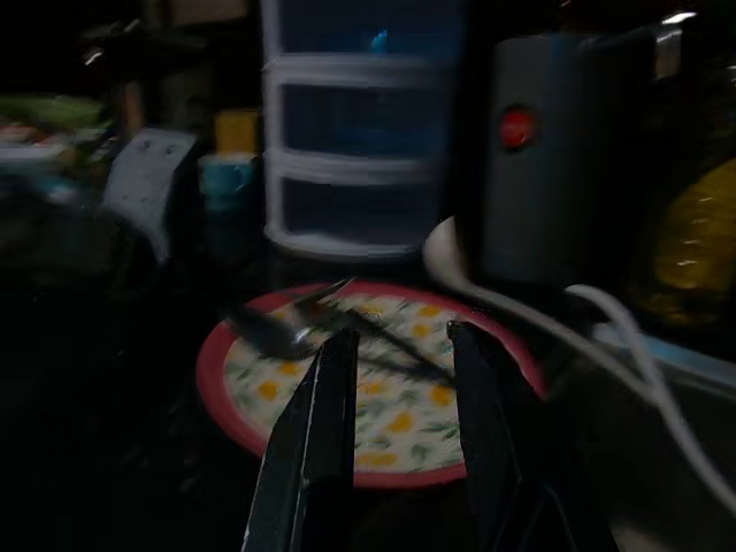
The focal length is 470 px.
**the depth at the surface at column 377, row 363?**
Maybe 309 millimeters.

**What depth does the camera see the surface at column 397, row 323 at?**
The surface at column 397, row 323 sits about 361 millimeters away.

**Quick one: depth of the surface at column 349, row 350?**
Roughly 93 millimeters.

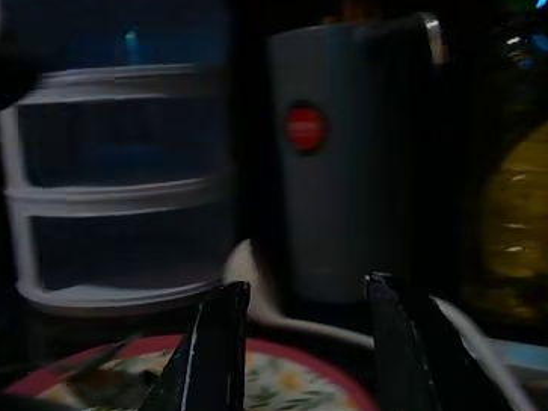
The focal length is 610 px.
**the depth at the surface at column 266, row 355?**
Maybe 398 millimeters.

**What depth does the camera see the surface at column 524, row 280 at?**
The surface at column 524, row 280 sits about 498 millimeters away.

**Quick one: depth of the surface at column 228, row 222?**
Roughly 644 millimeters.

